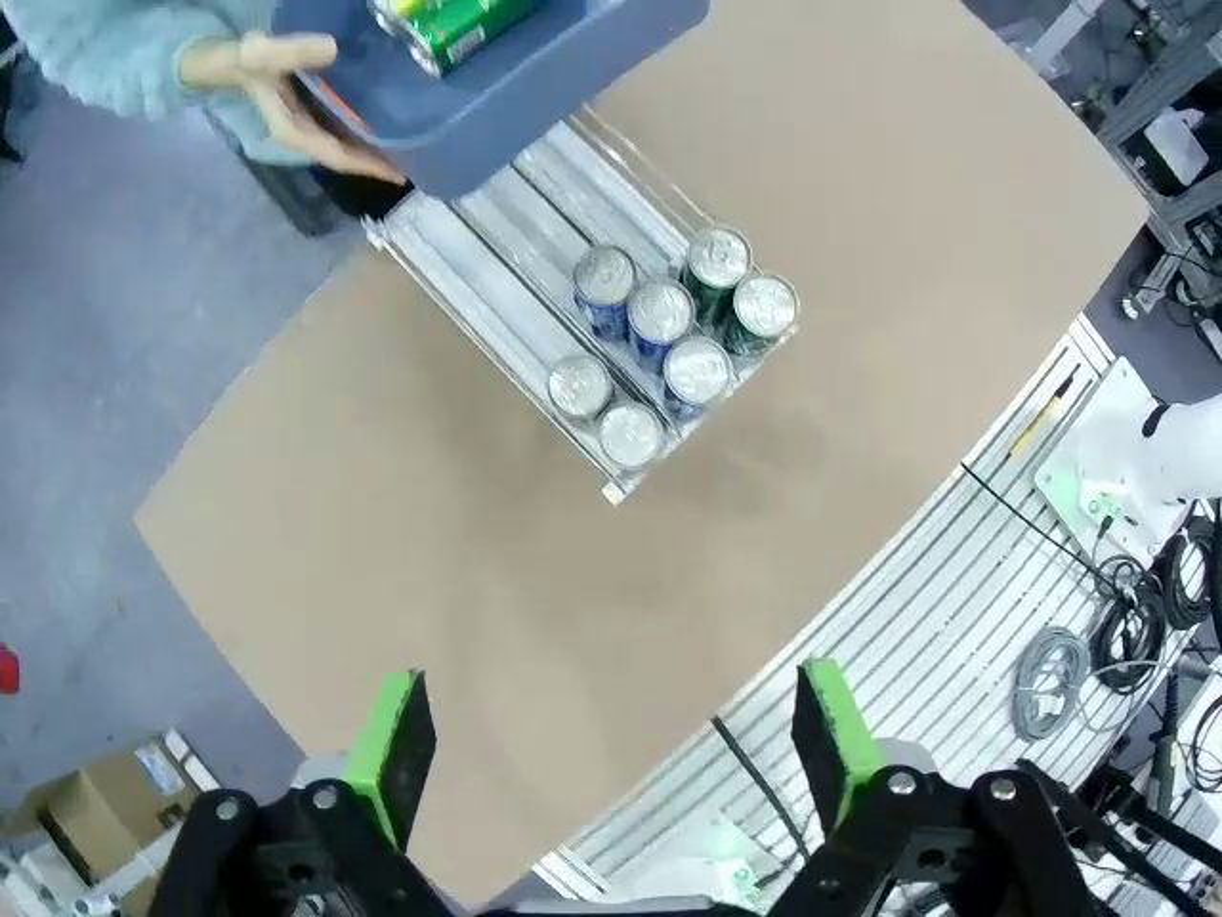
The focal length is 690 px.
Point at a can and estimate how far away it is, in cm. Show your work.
Position in the image: (604, 276)
Endpoints: (573, 293), (631, 293)
Span in pixels = 631 - 573 = 58 px
Physical span ≈ 4.5 cm
Distance = focal length * physical span / span in pixels = 690 * 4.5 / 58 = 53.5 cm
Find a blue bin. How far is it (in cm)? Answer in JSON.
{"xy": [451, 128], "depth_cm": 33.8}
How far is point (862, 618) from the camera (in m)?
0.775
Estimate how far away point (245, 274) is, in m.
1.595
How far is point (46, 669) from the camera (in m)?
1.538
